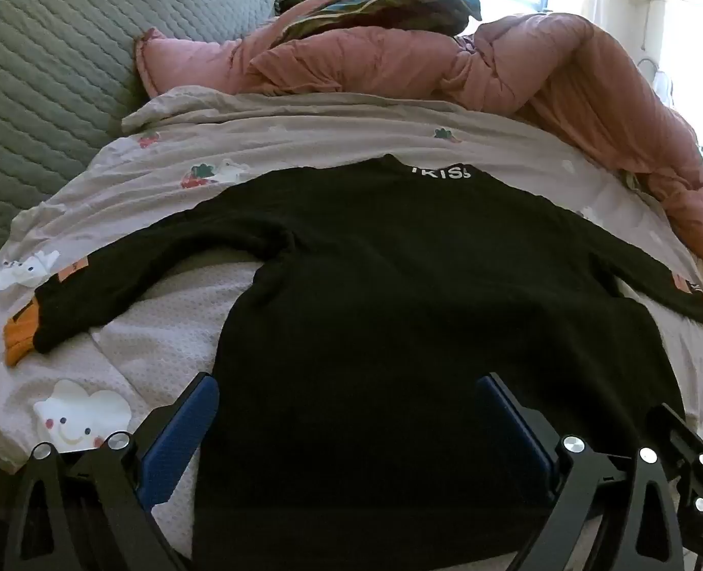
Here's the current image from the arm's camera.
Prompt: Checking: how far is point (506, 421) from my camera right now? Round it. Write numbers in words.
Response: eight centimetres

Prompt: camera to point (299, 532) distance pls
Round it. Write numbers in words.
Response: twelve centimetres

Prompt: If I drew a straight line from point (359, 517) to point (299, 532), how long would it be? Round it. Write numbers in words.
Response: three centimetres

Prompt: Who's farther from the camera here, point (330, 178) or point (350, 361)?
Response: point (330, 178)

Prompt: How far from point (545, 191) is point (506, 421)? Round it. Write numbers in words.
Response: forty-nine centimetres

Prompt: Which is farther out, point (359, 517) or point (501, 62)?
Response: point (501, 62)

